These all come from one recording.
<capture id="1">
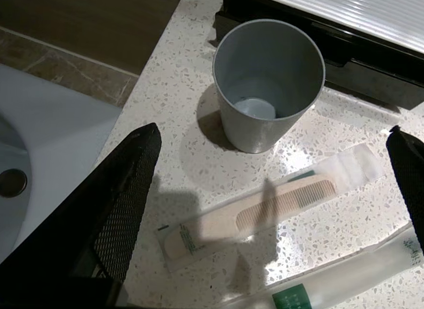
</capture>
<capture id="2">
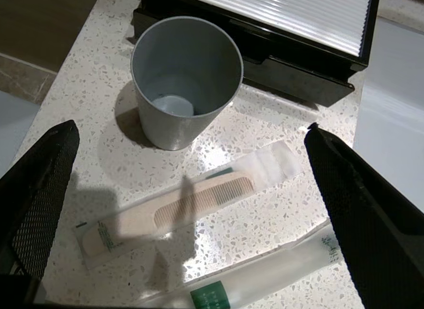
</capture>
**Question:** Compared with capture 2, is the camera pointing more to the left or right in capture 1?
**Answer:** left

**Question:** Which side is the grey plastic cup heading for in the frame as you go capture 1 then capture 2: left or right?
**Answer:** left

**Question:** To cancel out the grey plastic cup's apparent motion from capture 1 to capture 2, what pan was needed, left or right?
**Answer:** left

